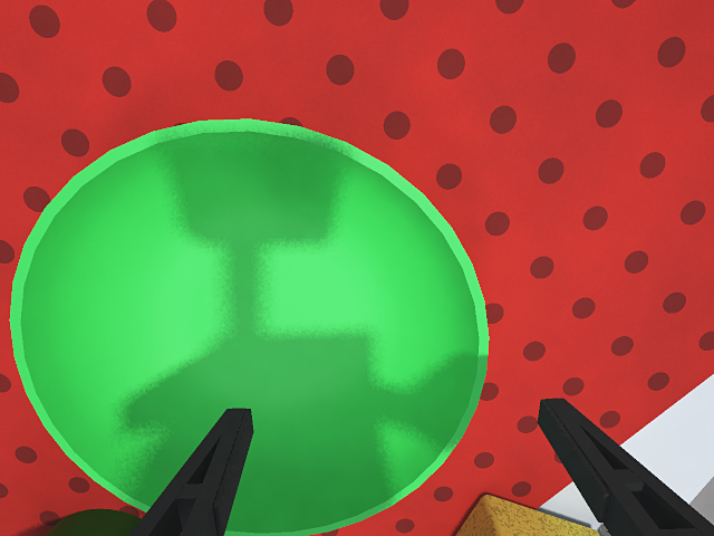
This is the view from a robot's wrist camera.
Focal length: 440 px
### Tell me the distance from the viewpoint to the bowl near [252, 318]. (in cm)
Roughly 16.3 centimeters.

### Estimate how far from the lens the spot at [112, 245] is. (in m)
Roughly 0.140 meters.

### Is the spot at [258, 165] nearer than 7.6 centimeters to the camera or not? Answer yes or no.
No.

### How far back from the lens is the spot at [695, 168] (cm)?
Roughly 15.3 centimeters.

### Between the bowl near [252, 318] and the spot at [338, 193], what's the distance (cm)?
Roughly 5.9 centimeters.

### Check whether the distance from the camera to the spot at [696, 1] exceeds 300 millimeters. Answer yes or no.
No.

